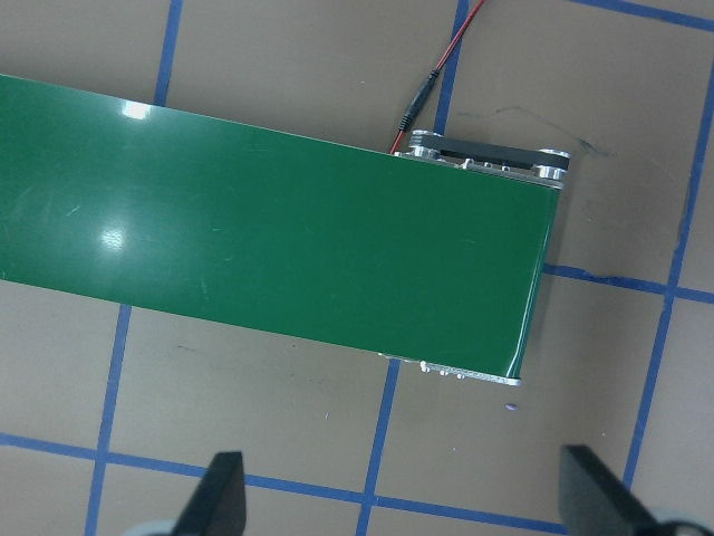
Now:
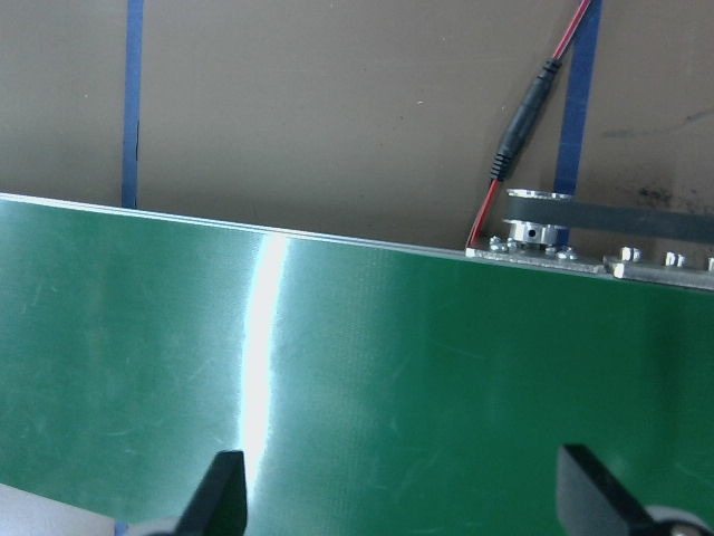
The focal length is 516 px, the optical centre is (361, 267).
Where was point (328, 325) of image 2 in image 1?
[319, 188]
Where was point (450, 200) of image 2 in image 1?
[375, 140]
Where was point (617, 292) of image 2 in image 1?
[463, 176]
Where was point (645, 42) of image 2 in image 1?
[479, 69]
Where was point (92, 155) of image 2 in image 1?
[130, 84]
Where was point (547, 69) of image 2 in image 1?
[432, 74]
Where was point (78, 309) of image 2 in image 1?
[150, 172]
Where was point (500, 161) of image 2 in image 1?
[405, 120]
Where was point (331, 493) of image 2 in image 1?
[312, 285]
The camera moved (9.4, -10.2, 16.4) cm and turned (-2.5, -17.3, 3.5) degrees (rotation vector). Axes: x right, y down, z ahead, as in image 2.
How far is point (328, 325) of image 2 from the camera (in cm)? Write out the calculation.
Match in image 1: (319, 188)
Lens distortion: small
Corrected for the turn = (319, 188) rotated by (2.5, 17.3, -3.5) degrees = (471, 161)
Parallax in y = 161 - 325 = -164 px
Pixels from centre = 161 - 267 = -106 px
Depth = (focal length × move down - pixels from centre × move ahead) / parallax = (516 × (-10.2) - (-106) × 16.4) / (-164) = (-5263.2 - (-1738.4)) / (-164) = -3524.8 / (-164) = 21.5 cm
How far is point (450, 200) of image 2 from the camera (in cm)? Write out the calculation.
Match in image 1: (375, 140)
Lens distortion: small
Corrected for the turn = (375, 140) rotated by (2.5, 17.3, -3.5) degrees = (529, 102)
Parallax in y = 102 - 200 = -98 px
Pixels from centre = 102 - 267 = -165 px
Depth = (focal length × move down - pixels from centre × move ahead) / parallax = (516 × (-10.2) - (-165) × 16.4) / (-98) = (-5263.2 - (-2706)) / (-98) = -2557.2 / (-98) = 26.1 cm
